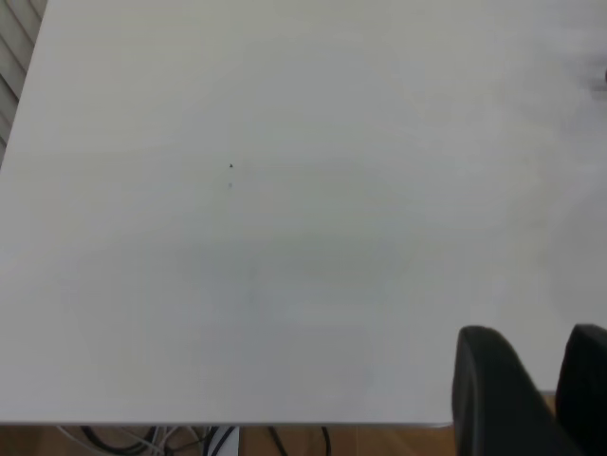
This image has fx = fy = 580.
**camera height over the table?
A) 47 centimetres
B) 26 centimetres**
A

